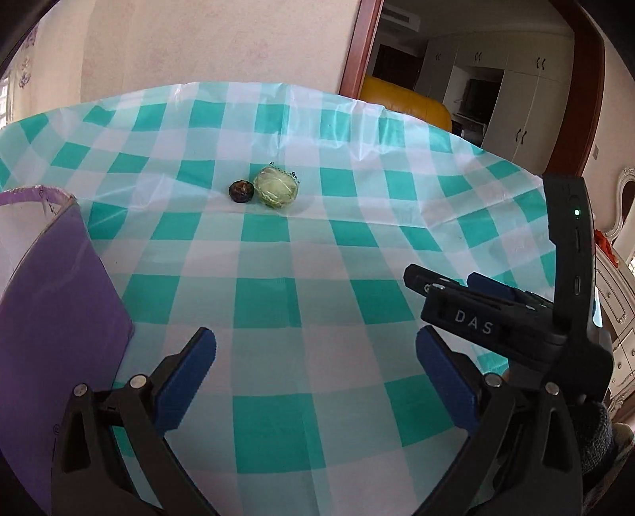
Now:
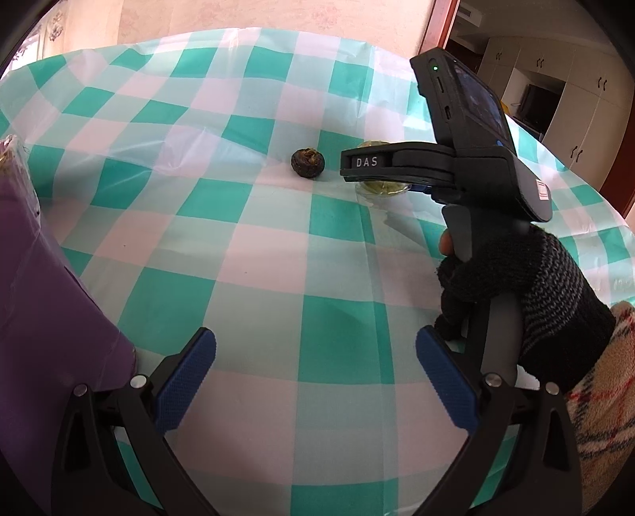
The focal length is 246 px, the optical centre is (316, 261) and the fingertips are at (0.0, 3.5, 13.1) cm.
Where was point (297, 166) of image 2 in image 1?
[233, 194]
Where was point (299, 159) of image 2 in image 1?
[234, 189]
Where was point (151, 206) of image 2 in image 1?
[131, 235]
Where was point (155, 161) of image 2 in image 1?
[130, 202]
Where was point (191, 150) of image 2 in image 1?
[156, 191]
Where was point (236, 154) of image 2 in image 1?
[188, 191]
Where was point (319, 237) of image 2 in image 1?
[248, 242]
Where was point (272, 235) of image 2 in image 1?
[216, 244]
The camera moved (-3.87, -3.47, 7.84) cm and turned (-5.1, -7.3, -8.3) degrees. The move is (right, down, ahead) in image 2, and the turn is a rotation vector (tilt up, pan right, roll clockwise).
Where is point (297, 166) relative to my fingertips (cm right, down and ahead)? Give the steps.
In image 1: (233, 194)
Lens distortion: too large to triangulate
Estimated depth: about 24.4 cm
Right of the camera: about -2.0 cm
Down from the camera: about -10.0 cm
Offset = (right, down, depth) - fingertips = (-2.0, -10.0, 24.4) - (0.0, 3.5, 13.1) = (-2.0, -13.5, 11.3) cm
Between the fingers? no
